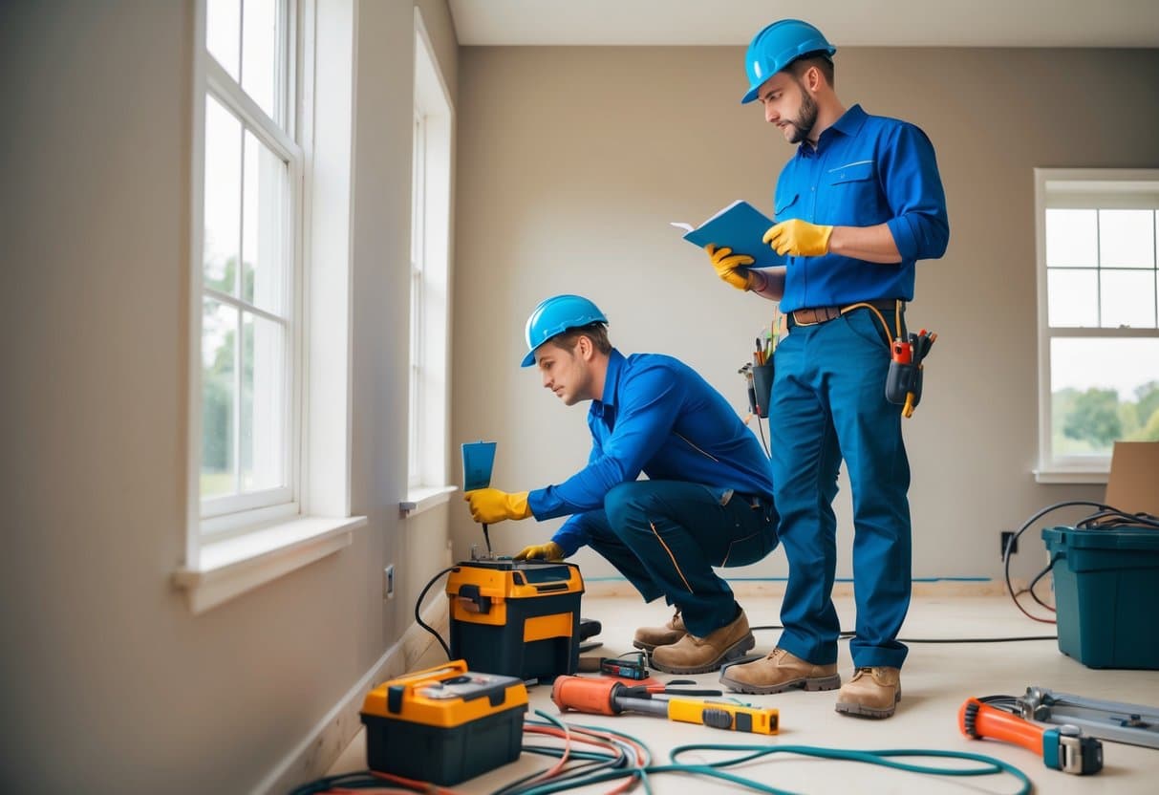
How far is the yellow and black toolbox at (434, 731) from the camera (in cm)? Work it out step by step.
Opposite edges: (359, 712), (526, 712)
Physical size parallel to the image plane ≈ 29.4 cm
Size in the image = 526 - 359 = 167 px
Focal length ≈ 930 px
Distance from the camera = focal length * physical size / size in the image = 930 * 29.4 / 167 = 163.7 cm
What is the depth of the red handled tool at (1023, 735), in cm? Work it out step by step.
Opposite edges: (958, 714), (1103, 762)
Physical size parallel to the image plane ≈ 30.5 cm
Size in the image = sqrt((1103 - 958)^2 + (762 - 714)^2) = 153 px
Distance from the camera = focal length * physical size / size in the image = 930 * 30.5 / 153 = 185.4 cm
